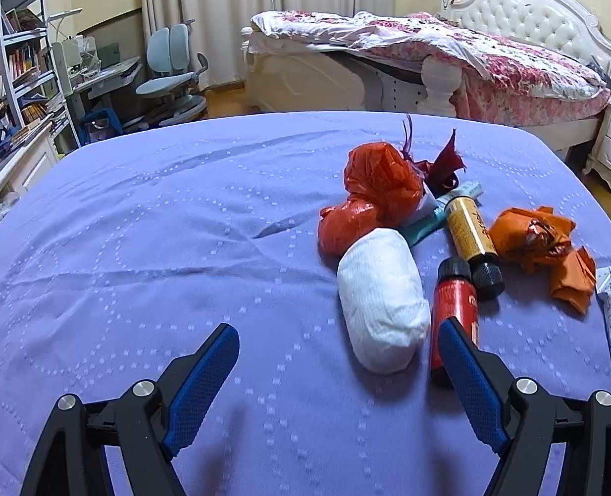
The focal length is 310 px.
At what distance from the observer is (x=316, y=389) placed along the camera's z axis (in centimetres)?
13.1

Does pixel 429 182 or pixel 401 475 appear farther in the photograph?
pixel 429 182

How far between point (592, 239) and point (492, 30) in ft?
9.100

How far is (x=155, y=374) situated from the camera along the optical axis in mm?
139

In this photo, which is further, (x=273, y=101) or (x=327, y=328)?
(x=273, y=101)

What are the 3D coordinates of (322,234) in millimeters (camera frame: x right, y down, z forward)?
(10, -8, 185)

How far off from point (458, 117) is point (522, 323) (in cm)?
63.2

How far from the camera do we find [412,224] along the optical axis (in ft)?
0.650

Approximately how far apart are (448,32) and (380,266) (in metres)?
1.629

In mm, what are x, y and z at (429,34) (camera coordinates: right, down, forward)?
(250, -455, 485)

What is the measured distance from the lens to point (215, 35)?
2.129 metres

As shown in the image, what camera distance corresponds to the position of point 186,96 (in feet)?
7.062

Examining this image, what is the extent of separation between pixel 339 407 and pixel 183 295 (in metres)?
0.113

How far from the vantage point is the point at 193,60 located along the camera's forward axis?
203.5 centimetres

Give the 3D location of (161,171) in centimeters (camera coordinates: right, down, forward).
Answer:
(-15.6, -8.1, 29.3)

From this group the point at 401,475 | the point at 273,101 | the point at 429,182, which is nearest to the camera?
the point at 401,475

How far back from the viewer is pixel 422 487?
0.091m

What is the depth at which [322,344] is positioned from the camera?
148 millimetres

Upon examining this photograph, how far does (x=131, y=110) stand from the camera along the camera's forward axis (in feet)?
7.151

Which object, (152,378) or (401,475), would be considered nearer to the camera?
(401,475)

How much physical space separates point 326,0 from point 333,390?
3221 millimetres

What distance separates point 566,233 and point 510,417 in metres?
0.158

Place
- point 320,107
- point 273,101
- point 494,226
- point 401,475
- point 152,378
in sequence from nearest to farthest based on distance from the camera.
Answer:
point 401,475 → point 152,378 → point 494,226 → point 320,107 → point 273,101
